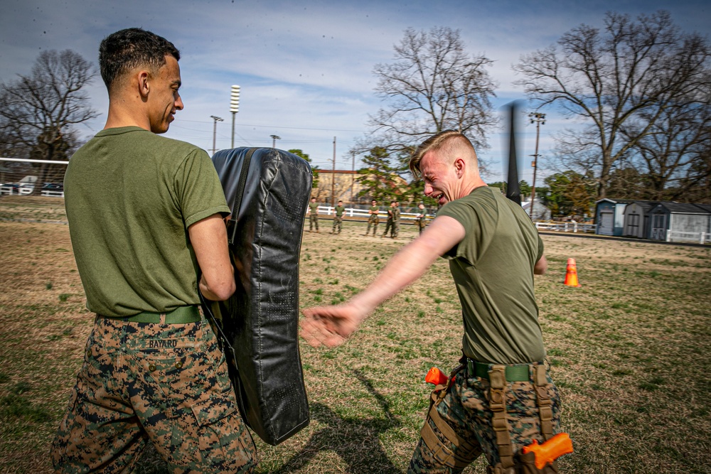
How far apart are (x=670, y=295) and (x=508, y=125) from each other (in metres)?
10.6

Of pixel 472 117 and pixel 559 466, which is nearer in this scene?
pixel 559 466

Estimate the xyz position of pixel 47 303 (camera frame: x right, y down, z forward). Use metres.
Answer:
(-5.01, 1.09, 7.59)

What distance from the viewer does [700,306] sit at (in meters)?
9.95

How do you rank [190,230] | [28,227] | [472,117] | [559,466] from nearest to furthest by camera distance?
[190,230] → [559,466] → [28,227] → [472,117]

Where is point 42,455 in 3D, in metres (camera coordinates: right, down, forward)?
(-2.34, 1.64, 3.48)

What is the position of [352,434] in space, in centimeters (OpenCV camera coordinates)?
(-3, 171, 402)

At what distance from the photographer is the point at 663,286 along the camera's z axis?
41.2 ft

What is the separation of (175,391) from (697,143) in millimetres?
50890

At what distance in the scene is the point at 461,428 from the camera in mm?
2244

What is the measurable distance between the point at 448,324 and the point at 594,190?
159ft

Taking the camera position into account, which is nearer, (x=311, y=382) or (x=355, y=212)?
(x=311, y=382)

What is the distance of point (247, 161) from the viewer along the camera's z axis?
2059mm

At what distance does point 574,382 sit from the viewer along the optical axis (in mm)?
5473

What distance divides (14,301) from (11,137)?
109ft

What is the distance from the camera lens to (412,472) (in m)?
2.36

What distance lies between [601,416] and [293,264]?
406 centimetres

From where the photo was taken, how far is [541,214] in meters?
70.2

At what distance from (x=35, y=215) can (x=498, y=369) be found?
89.7 ft

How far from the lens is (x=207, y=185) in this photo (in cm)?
174

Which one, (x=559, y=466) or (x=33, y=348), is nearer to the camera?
(x=559, y=466)

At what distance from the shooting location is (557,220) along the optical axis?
59.1 m

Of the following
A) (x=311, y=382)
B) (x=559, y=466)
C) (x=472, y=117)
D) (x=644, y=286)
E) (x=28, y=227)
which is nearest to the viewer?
(x=559, y=466)
